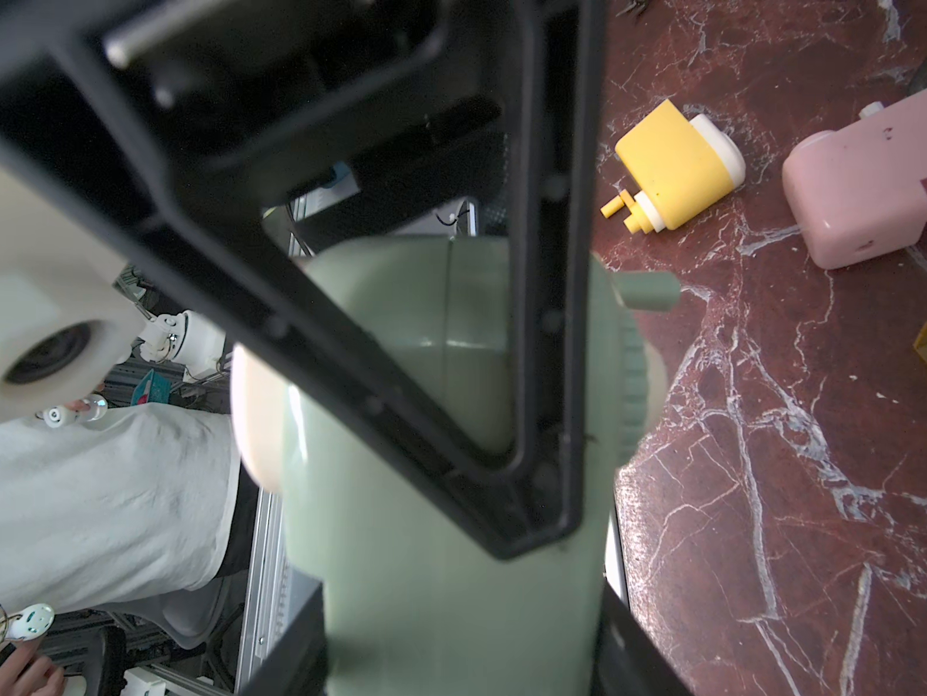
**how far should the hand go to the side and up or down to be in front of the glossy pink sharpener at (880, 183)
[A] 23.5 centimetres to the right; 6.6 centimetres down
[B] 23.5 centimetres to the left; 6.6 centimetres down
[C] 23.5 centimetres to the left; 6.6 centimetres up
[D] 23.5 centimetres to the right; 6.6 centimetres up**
[D]

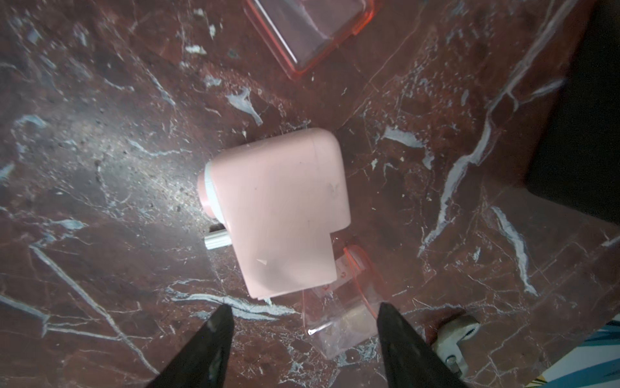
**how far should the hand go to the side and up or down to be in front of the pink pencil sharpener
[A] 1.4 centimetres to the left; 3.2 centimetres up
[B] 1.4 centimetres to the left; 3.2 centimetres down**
[A]

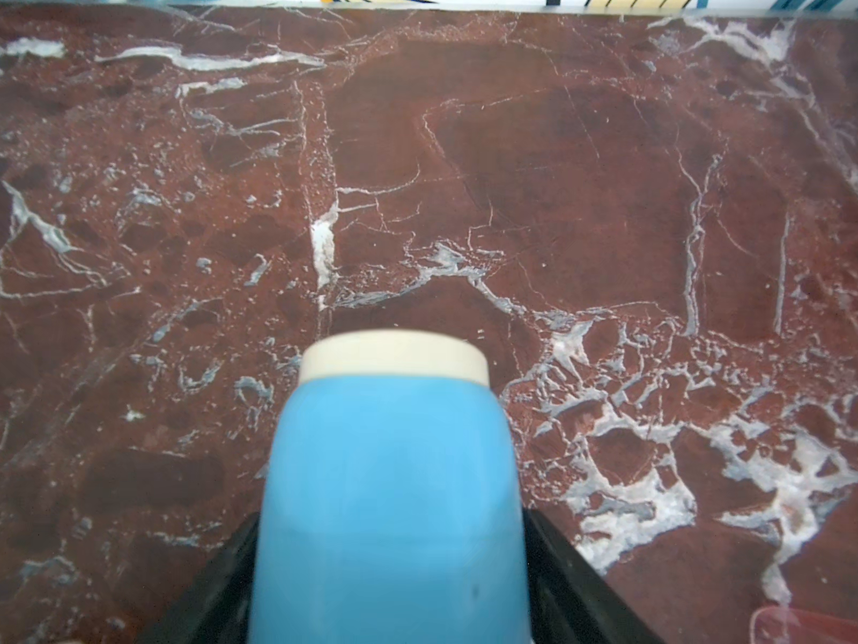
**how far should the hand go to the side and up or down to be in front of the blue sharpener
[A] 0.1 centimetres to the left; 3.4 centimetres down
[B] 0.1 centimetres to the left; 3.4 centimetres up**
[B]

